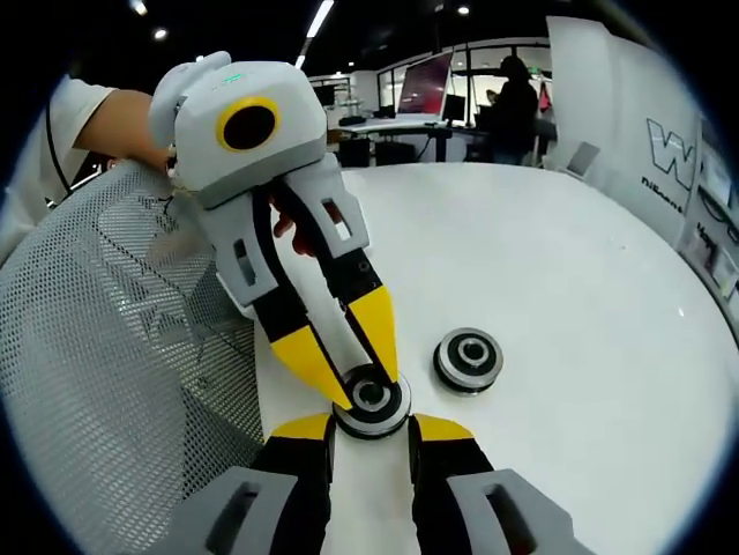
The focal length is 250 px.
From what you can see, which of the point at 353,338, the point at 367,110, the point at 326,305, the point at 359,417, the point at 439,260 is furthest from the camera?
the point at 367,110

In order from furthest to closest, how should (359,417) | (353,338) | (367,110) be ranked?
1. (367,110)
2. (353,338)
3. (359,417)

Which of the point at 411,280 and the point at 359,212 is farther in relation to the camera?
the point at 411,280

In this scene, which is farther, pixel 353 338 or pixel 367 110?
pixel 367 110

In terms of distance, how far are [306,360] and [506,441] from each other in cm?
12.3

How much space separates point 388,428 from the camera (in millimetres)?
112

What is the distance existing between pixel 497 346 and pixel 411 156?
2116 mm

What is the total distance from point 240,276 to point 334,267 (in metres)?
0.05

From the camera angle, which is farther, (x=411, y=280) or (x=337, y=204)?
(x=411, y=280)

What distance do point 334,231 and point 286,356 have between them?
66 millimetres

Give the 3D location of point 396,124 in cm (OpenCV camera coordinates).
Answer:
(6.4, -44.2, 52.1)

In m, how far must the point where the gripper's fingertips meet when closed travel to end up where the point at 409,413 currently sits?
0.02

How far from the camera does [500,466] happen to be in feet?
0.32

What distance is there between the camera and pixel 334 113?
285.9 centimetres

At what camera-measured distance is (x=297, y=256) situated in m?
0.26

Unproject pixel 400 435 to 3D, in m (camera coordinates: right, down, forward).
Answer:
(0.016, 0.079, 0.121)

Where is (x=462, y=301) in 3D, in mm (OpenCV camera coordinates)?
(76, 6, 195)

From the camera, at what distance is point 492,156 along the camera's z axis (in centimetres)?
162.0

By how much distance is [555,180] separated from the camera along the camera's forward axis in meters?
0.57

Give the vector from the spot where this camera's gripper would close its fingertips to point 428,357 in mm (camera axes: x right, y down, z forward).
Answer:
(34, -19, 32)

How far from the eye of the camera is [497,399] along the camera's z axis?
0.427 feet

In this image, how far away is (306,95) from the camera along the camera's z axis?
80 millimetres

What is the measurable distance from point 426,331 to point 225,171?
0.16 m

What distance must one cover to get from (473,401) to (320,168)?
165mm

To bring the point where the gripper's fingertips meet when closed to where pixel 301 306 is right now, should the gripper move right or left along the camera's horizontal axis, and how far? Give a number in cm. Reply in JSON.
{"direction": "left", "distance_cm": 3.8}

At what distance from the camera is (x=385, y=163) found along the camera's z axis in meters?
2.05

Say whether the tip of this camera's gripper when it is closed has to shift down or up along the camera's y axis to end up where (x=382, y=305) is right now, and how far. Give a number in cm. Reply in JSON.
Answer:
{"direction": "up", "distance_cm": 5.6}
